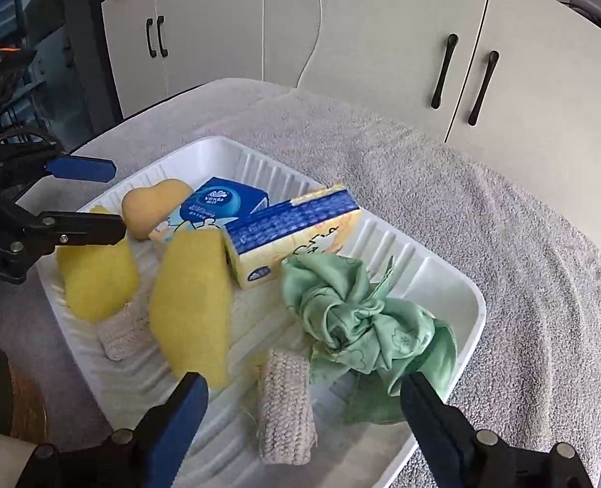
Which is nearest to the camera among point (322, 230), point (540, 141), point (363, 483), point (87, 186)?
point (363, 483)

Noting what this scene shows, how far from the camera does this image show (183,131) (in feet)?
1.131

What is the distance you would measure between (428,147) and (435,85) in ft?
0.459

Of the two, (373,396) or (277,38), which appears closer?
(373,396)

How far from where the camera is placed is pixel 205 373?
0.431ft

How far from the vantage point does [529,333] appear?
6.79 inches

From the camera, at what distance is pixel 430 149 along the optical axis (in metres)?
0.343

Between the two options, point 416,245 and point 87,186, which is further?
point 87,186

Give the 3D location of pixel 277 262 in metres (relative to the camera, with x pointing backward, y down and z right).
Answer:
(-0.165, 0.010, -0.013)

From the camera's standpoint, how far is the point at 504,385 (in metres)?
0.149

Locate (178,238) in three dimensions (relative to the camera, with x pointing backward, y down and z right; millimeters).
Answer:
(-148, -4, -62)

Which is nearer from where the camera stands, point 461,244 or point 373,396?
point 373,396

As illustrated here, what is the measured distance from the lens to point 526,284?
20.7 centimetres

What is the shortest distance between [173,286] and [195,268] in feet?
0.046

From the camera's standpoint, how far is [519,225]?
0.857ft

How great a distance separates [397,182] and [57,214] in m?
0.276

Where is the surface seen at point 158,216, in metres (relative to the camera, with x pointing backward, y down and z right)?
(-0.202, -0.023, -0.102)

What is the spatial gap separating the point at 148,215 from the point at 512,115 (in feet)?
1.544

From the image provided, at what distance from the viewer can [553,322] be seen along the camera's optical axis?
18.2 centimetres

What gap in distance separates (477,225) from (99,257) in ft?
1.007

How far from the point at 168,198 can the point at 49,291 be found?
10.8 cm

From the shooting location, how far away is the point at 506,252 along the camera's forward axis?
0.752 feet

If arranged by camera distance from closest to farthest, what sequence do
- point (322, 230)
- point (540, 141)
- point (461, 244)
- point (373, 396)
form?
1. point (373, 396)
2. point (322, 230)
3. point (461, 244)
4. point (540, 141)
